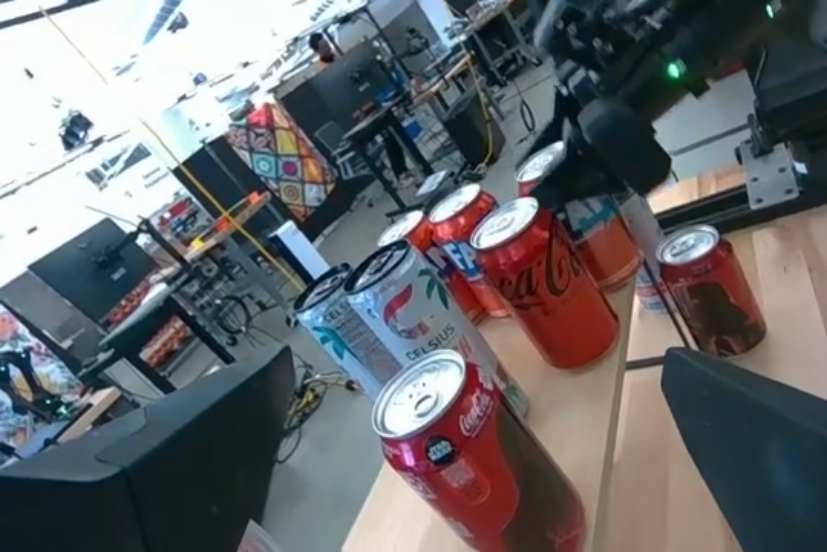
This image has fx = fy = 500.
Splitting the image down the middle, would the left piece hold less or more of the dark red can at (703,276) than the right piece?
less
If this image were projected onto a thin screen and watched from in front of the screen, would the dark red can at (703,276) appear to the left or right of the silver can at (402,299)?
right
